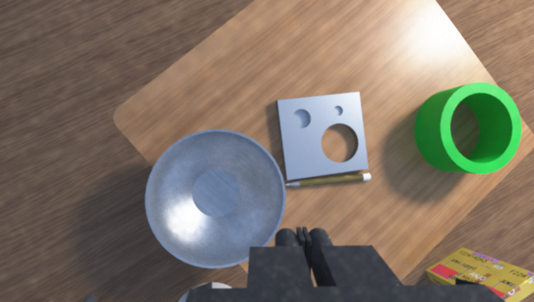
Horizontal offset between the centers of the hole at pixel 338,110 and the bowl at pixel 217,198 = 16 centimetres
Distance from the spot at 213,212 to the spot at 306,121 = 14 centimetres
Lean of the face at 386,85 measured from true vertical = 90°
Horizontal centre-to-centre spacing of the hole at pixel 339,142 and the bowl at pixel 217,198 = 15 centimetres
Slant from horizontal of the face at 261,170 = 50°
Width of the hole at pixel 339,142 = 4 centimetres
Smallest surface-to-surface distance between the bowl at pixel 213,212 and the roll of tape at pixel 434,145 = 17 centimetres
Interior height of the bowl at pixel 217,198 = 5 centimetres
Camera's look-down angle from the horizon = 80°
